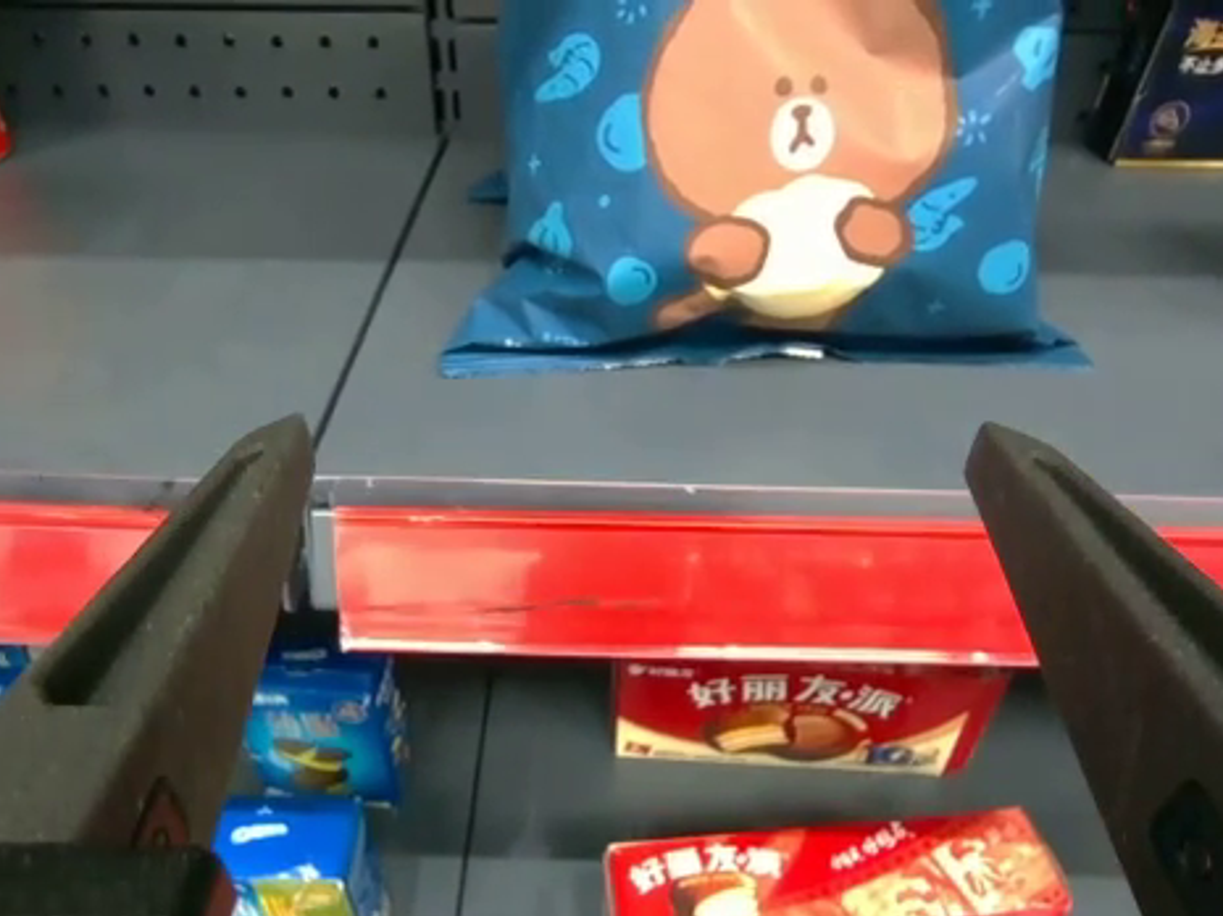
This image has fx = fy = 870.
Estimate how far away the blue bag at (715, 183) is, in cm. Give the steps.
Actual span ≈ 17.2 cm
Edges: (507, 188), (1041, 176)
Apparent span = sqrt((1041 - 507)^2 + (188 - 176)^2) = 534 px
Depth = focal length * actual span / apparent span = 870 * 17.2 / 534 = 28.0 cm
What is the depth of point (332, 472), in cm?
24.5
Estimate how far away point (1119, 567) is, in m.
0.096
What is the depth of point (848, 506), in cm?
24.4
